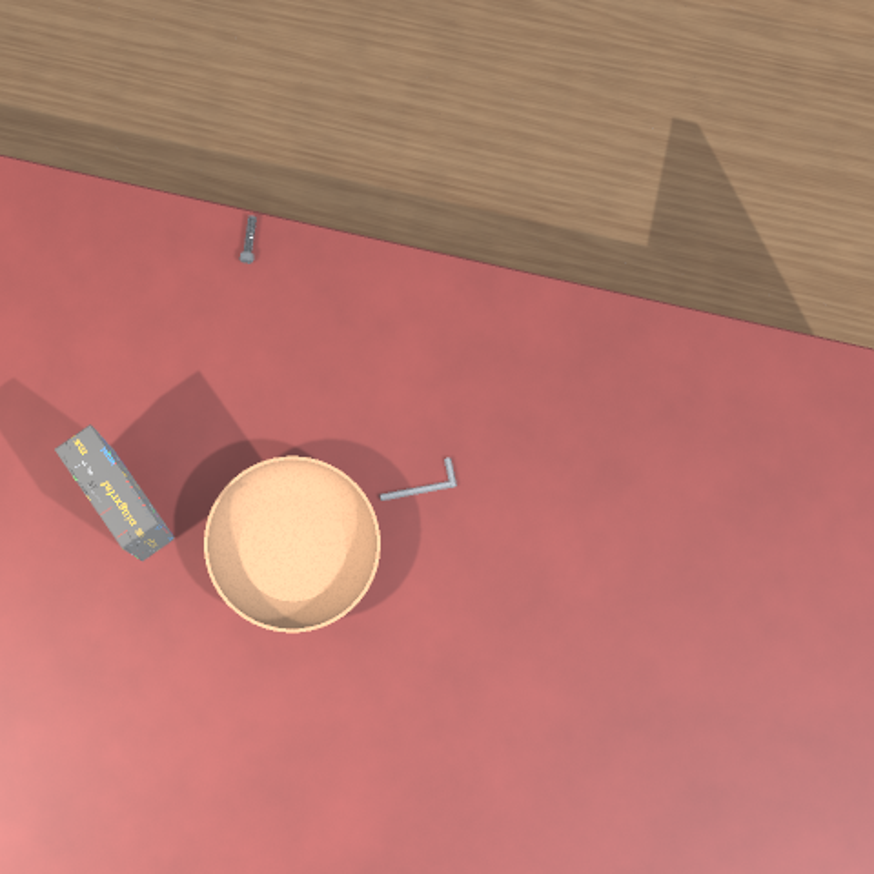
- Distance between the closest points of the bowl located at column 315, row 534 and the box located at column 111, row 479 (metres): 0.022
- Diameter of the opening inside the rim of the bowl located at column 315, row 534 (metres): 0.105
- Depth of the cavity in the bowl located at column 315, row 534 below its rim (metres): 0.026
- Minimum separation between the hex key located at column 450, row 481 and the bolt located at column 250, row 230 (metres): 0.176
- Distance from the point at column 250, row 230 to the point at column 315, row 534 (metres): 0.207
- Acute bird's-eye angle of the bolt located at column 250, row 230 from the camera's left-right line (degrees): 84
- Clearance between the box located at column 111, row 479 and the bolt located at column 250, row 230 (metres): 0.150
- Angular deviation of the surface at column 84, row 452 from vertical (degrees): 90
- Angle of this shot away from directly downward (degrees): 11
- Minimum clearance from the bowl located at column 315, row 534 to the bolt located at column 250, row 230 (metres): 0.140
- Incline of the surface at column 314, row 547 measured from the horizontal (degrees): 0
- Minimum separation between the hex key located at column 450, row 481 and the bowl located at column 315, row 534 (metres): 0.022
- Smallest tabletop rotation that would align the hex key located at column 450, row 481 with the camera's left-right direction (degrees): 12
